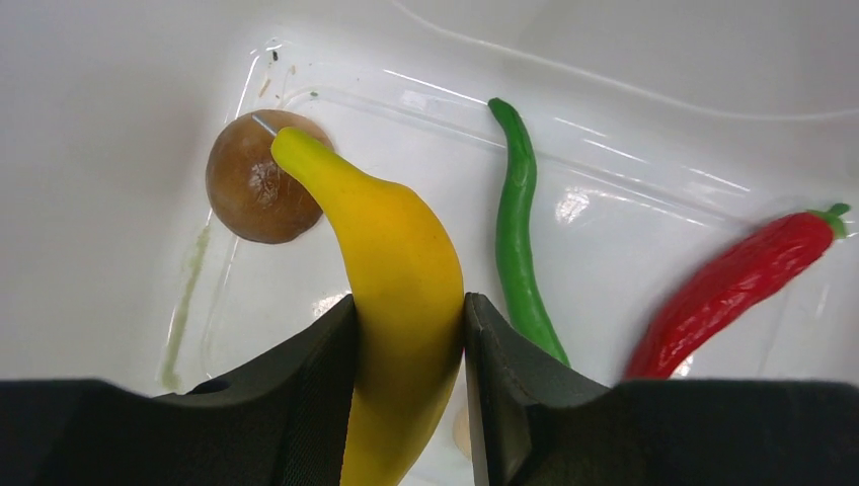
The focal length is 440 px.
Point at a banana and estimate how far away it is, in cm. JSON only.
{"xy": [403, 272], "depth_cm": 12.3}
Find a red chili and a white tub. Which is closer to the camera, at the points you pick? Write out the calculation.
Red chili: pixel (750, 272), depth ~ 21.7 cm
White tub: pixel (684, 98), depth ~ 24.5 cm
Depths: 21.7 < 24.5
Answer: red chili
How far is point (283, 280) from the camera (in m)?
0.26
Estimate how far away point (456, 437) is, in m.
0.25
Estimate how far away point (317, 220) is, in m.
0.25
